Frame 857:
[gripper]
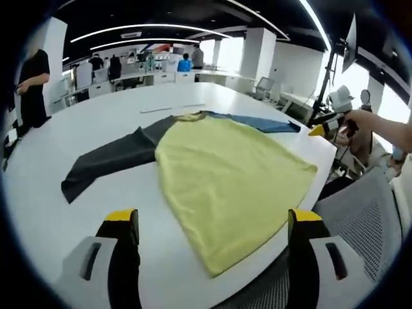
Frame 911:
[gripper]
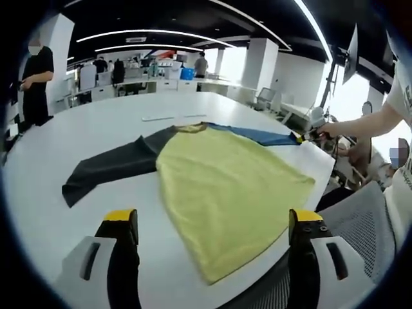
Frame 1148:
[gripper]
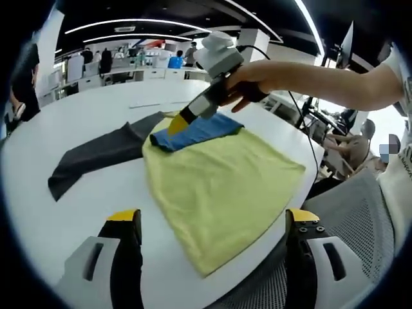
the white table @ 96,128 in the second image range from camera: 392 mm
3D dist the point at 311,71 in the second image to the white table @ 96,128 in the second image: 5210 mm
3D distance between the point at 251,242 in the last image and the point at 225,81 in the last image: 240 mm
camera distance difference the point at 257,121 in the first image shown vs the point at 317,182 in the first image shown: 249 mm
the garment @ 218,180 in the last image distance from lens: 249 mm
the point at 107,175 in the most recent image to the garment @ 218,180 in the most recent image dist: 212 mm
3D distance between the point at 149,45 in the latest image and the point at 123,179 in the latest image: 6439 mm
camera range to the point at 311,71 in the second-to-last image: 2974 mm
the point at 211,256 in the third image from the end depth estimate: 142 mm
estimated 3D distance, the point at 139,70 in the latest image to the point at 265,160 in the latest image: 2641 mm
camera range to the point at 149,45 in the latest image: 3980 mm
